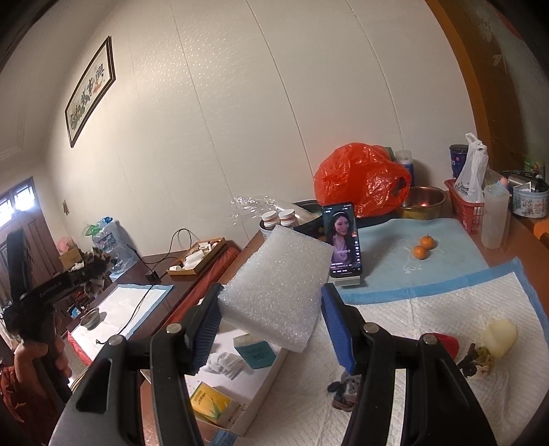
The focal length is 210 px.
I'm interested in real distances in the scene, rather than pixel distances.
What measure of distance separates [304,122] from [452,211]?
2.062ft

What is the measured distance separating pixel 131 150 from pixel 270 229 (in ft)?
3.511

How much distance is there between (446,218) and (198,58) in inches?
46.59

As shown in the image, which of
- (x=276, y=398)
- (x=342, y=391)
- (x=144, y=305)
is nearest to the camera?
(x=342, y=391)

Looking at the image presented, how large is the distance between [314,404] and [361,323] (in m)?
0.253

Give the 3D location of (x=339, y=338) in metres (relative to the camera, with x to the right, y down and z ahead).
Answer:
(0.027, 0.043, 0.075)

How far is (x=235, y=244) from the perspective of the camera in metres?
1.115

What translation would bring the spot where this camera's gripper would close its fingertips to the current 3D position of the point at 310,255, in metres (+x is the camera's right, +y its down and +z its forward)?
(0.025, -0.020, 0.016)

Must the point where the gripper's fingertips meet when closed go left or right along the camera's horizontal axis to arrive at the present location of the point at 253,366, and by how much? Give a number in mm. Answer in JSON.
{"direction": "left", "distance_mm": 34}

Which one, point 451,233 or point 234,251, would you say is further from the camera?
point 234,251

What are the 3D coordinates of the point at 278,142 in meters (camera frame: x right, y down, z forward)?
(0.023, -0.360, 0.808)

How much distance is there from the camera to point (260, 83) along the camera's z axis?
2.313ft

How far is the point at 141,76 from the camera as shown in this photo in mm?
793

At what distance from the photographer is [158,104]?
2.815 ft

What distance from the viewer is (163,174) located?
1.053 metres

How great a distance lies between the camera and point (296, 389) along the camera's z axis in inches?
9.94

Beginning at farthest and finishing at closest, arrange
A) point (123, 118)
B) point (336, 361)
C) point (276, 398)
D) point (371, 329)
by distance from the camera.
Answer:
point (123, 118) > point (336, 361) > point (276, 398) > point (371, 329)

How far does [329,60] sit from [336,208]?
0.615 metres

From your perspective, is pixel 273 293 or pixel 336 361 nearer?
pixel 273 293

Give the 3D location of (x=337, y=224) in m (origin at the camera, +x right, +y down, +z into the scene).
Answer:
(0.142, -0.015, 0.448)

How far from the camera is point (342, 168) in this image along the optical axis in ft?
1.850

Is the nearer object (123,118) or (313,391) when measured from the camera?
(313,391)

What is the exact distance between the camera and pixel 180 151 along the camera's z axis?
0.958m

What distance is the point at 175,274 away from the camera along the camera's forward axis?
3.016 feet

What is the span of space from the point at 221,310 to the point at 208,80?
3.284 ft

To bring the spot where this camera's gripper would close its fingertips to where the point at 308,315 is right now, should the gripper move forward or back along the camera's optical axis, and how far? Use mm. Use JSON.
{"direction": "back", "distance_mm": 25}

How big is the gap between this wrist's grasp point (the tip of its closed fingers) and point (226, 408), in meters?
0.245
